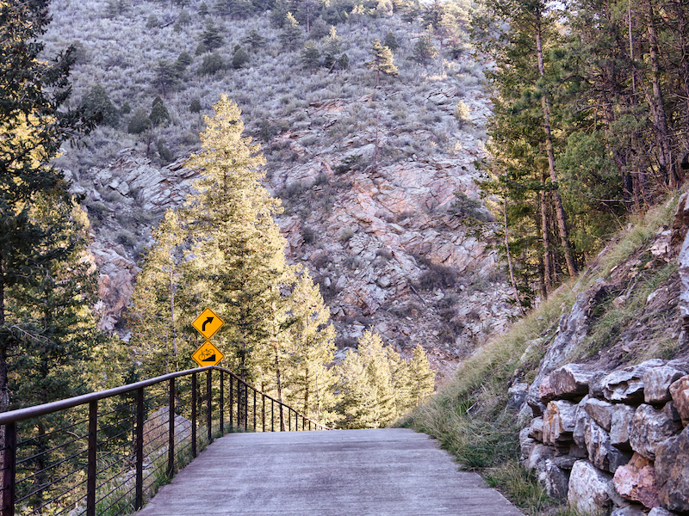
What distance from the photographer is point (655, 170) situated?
10535mm

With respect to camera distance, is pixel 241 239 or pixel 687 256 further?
pixel 241 239

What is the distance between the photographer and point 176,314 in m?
26.7

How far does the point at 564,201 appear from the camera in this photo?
13526mm

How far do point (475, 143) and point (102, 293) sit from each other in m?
42.6

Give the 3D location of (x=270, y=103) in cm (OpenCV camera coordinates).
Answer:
(-1018, -2146, 7124)

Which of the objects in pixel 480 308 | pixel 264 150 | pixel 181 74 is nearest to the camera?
pixel 480 308

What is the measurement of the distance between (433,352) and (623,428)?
43033 millimetres

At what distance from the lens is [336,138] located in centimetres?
6106

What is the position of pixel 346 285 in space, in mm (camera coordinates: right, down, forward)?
(224, 2548, 48081)

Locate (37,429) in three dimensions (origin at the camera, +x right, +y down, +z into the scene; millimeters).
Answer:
(-10883, 6096, 18489)

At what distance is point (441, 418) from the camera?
25.8 ft

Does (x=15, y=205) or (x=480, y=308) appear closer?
(x=15, y=205)

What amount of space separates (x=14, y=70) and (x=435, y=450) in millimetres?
14272

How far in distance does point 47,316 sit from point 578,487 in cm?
1969

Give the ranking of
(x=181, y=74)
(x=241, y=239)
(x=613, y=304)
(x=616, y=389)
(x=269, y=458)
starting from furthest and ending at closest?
(x=181, y=74) → (x=241, y=239) → (x=269, y=458) → (x=613, y=304) → (x=616, y=389)

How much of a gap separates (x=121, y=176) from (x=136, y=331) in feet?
113

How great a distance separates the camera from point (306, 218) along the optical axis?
176 ft

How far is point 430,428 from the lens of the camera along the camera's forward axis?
26.6 ft

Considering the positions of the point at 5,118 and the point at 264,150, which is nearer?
the point at 5,118

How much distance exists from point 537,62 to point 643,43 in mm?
5893

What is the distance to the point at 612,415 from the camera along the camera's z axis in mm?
3721

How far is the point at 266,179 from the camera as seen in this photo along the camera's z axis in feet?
190
